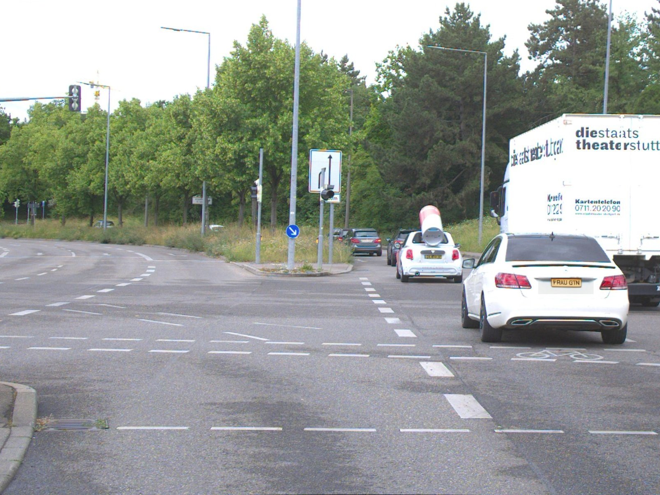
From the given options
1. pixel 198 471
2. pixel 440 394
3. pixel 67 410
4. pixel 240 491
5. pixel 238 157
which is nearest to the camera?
pixel 240 491

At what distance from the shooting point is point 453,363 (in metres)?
15.5

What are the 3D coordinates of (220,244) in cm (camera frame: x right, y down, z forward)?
(-480, -12, 6224)

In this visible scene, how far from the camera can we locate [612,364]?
15.6m

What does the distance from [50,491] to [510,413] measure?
4.59 meters

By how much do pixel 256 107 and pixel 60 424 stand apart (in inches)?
2033

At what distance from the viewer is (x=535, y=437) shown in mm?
10103

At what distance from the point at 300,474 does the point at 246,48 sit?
55470 millimetres

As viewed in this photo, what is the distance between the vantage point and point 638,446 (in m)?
9.90

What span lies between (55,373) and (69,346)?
11.1 ft

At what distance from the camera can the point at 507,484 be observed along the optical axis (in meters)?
8.27

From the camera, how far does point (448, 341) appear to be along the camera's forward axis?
1865cm

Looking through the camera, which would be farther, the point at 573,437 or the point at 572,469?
the point at 573,437

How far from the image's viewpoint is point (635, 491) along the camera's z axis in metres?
8.14

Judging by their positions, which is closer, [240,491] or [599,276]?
[240,491]

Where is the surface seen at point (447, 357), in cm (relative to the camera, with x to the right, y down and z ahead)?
(134, 125, 1604)

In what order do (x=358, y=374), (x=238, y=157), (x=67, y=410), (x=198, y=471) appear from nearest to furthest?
(x=198, y=471)
(x=67, y=410)
(x=358, y=374)
(x=238, y=157)

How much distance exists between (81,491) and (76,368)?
256 inches

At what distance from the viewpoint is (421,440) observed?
9917 millimetres

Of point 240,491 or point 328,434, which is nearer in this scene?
point 240,491

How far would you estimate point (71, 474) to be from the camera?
8482 mm

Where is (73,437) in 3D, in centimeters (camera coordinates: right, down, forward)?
(-178, 131, 985)

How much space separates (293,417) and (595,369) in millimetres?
5143
